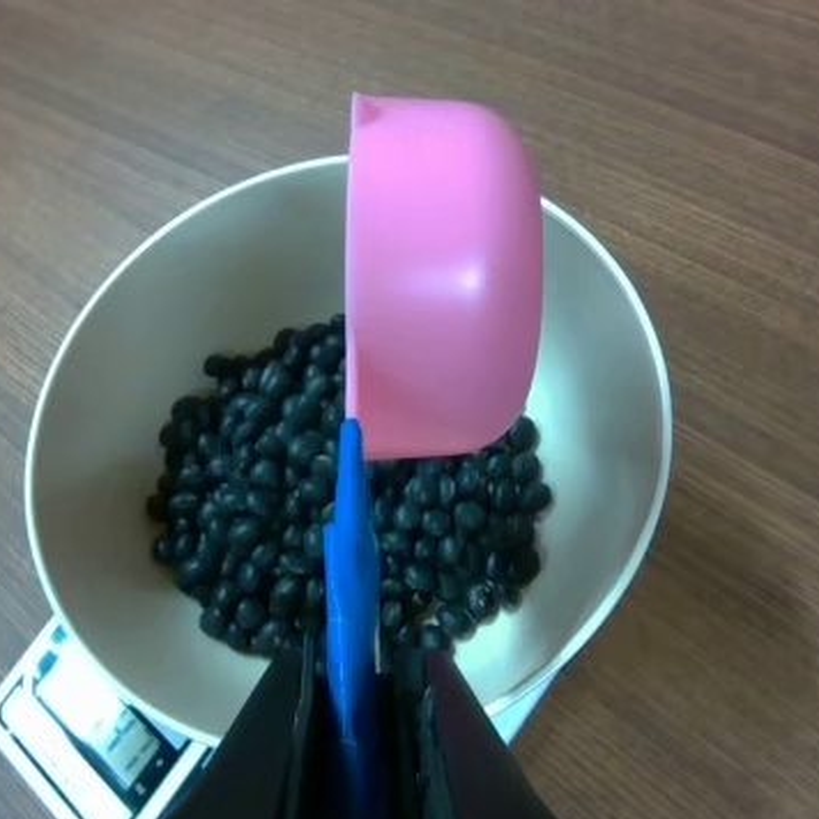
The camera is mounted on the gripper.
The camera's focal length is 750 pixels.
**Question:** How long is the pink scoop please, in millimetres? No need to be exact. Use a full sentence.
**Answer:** The estimated length of the pink scoop is 69 mm.

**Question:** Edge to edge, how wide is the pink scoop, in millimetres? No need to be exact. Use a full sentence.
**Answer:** A grasp on the pink scoop requires a jaw opening of about 35 mm.

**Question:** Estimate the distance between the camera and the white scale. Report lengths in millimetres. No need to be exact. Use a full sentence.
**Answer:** From where the picture was taken, the white scale is about 248 mm away.

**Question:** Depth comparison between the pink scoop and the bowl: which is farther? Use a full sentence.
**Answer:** Comparing the pink scoop with the bowl, the object at greater depth is the bowl.

